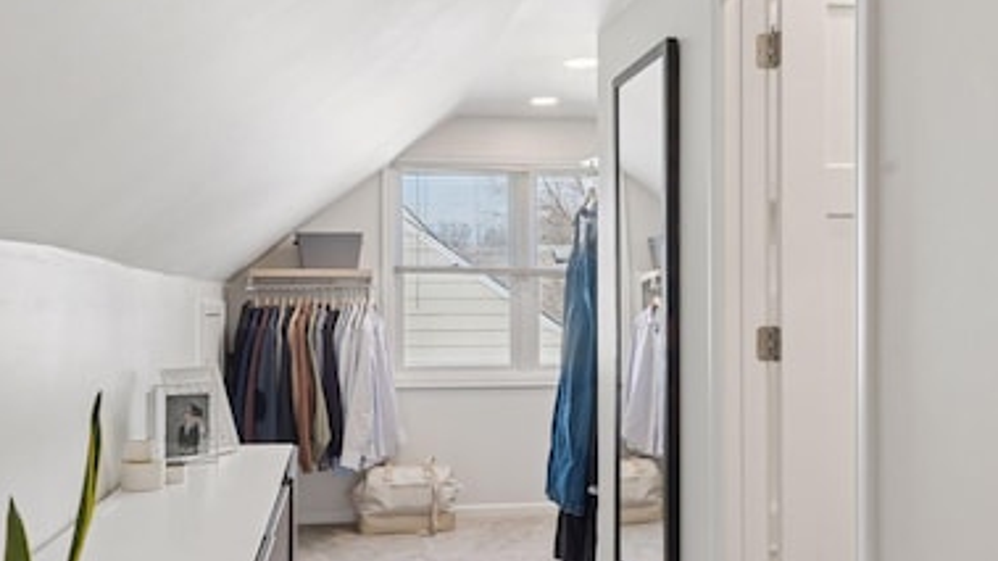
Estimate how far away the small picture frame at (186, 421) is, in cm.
289.5
